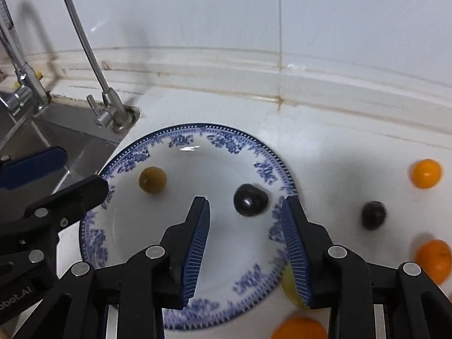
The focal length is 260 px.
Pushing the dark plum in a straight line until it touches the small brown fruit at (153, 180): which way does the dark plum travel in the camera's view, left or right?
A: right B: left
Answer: B
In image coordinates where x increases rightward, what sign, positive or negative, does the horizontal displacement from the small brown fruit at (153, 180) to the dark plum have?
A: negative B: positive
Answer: B
